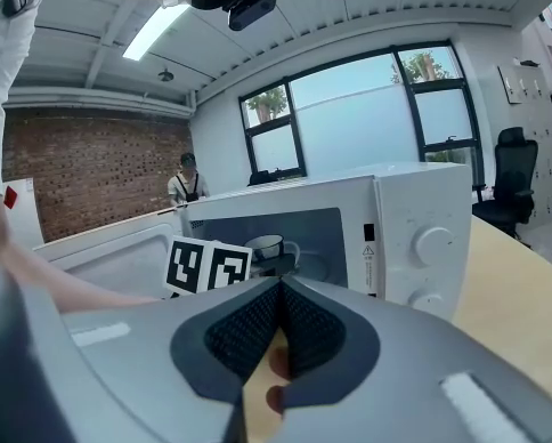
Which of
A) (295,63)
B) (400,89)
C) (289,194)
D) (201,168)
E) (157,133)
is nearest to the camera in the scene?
(289,194)

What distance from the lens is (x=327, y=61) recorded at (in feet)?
5.77

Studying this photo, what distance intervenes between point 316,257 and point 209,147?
328.9 centimetres

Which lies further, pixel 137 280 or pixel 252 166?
pixel 252 166

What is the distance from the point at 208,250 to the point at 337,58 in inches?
113.61

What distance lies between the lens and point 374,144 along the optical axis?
196.8 centimetres

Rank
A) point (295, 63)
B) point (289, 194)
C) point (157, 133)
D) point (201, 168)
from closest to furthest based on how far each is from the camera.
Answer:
point (289, 194), point (295, 63), point (157, 133), point (201, 168)

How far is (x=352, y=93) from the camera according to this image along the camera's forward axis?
73.15 inches

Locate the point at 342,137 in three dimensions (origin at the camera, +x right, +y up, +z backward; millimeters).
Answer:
(942, 1166, -2136)

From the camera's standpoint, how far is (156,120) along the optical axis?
2403 millimetres

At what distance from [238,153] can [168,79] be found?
158.9 cm

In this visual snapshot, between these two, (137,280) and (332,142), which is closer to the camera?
(137,280)

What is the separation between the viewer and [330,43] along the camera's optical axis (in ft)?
5.07

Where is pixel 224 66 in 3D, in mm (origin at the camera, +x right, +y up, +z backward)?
(-851, 2378, -2006)

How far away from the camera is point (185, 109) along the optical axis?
2.49 m

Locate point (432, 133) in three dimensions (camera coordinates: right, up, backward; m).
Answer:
(2.030, 1.077, -1.544)

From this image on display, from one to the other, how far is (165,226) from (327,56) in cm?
285.3

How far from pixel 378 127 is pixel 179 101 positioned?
3.46 metres

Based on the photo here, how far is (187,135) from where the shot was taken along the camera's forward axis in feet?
9.76

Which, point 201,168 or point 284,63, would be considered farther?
point 201,168

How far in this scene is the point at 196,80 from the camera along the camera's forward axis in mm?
2182

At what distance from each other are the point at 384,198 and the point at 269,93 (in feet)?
10.05

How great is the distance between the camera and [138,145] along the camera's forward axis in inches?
86.87
